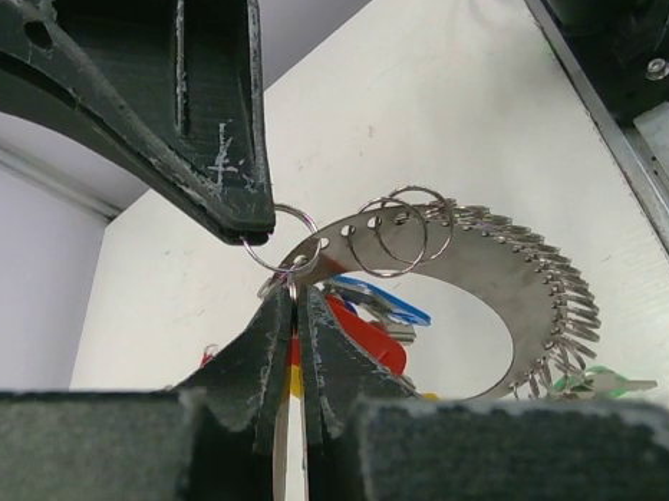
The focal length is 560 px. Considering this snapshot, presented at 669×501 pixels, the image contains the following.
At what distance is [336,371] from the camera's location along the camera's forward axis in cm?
9.0

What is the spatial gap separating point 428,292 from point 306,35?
46.0 cm

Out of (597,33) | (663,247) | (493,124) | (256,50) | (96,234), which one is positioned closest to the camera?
(256,50)

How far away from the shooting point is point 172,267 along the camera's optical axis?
27.25 inches

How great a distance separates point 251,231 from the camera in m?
0.15

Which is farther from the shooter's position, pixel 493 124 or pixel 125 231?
pixel 125 231

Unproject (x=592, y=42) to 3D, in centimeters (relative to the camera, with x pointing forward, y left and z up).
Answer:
(39.8, -18.0, 14.6)

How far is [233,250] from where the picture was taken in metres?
0.61

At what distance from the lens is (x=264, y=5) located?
0.69m

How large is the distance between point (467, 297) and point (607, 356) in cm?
9.7

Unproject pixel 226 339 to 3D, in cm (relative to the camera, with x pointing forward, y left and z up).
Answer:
(55.1, 10.7, -8.7)

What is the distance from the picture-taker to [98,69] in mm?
149

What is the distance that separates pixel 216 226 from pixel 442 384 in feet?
0.84

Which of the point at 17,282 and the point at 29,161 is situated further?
the point at 29,161

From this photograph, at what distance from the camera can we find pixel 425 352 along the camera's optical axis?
38.9cm

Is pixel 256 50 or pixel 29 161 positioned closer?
pixel 256 50

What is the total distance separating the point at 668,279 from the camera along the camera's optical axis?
0.31 metres

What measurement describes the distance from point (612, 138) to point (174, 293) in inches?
19.19

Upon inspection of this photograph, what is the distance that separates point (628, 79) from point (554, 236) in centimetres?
11.4

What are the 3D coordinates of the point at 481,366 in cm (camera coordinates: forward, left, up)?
(35.7, -9.1, -7.2)

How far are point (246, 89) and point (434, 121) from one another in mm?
339

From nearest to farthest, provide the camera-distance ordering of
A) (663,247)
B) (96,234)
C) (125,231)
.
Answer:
(663,247), (125,231), (96,234)

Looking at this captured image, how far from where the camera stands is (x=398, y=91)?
0.54 meters
